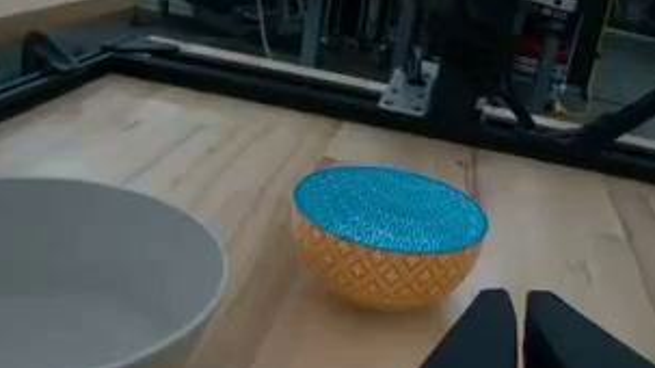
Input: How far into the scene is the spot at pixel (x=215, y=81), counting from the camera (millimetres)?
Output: about 805 millimeters
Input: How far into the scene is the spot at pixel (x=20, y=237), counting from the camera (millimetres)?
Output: about 395 millimeters
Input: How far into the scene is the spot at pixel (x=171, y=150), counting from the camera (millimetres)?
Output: about 633 millimeters
